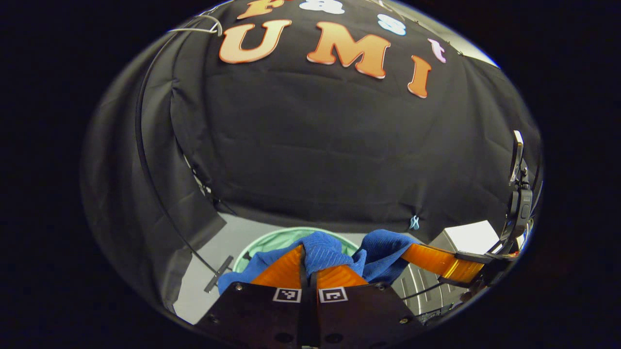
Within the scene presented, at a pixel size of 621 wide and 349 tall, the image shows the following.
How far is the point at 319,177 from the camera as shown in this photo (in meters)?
0.810

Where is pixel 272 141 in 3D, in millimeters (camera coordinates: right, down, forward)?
(-175, -190, 683)

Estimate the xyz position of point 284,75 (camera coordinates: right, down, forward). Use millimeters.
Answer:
(-108, -477, 501)

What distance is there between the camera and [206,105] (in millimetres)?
539

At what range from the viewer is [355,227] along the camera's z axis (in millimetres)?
1019

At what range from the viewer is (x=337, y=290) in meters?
0.065

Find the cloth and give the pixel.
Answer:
(319,250)

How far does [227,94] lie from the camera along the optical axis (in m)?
0.517

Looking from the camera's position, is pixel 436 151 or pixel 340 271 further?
pixel 436 151

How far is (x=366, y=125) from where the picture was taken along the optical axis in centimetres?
64.3

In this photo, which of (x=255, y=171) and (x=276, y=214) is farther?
(x=276, y=214)

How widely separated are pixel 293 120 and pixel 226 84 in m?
0.373

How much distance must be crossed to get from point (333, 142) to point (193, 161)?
73.9 cm

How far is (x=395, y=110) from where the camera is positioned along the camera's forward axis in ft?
1.909

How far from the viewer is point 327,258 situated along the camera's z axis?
0.360 ft

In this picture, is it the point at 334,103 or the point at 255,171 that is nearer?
the point at 334,103

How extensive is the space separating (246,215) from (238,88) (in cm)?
82.4

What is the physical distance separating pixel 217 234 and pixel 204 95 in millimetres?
877
